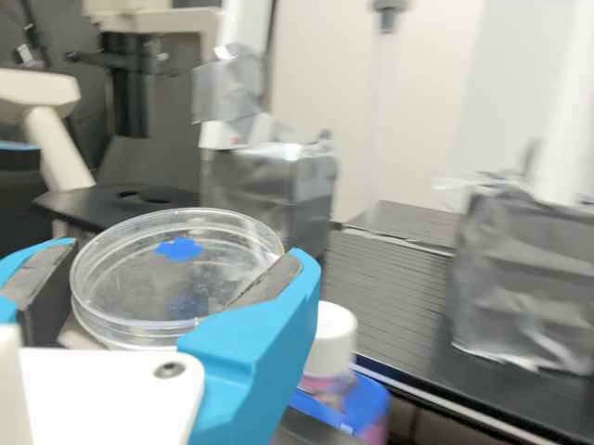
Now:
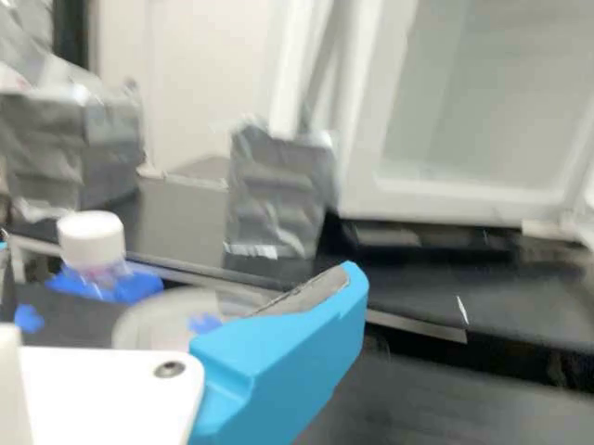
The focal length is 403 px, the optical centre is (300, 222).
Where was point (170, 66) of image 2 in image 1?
[335, 109]
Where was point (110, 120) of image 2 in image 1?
[315, 177]
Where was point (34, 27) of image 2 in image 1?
[250, 83]
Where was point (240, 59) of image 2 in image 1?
[410, 98]
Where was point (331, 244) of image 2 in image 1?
out of view
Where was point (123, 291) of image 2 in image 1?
[349, 410]
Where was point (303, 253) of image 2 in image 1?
[573, 369]
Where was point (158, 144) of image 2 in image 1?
hidden
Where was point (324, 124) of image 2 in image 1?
[593, 182]
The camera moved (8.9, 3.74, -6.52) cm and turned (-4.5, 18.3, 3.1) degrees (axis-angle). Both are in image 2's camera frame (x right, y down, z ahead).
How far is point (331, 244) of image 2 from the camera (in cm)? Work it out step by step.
Match in image 1: out of view, so can't triangulate
Estimated depth ≈ 43.1 cm
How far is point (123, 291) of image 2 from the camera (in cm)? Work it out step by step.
Match in image 1: (349, 410)
Lens distortion: small
Corrected for the turn = (349, 410) rotated by (4.5, -18.3, -3.1) degrees = (229, 375)
Shift in x = 229 − 123 = 106 px
Pixels from centre = 229 − 300 = -71 px
Depth = (focal length × move right − pixels from centre × move ahead) ÷ shift = (403 × 8.9 − (-71) × (-6.52)) ÷ 106 = (3586.7 − 462.92) ÷ 106 = 3123.78 ÷ 106 = 29.5 cm
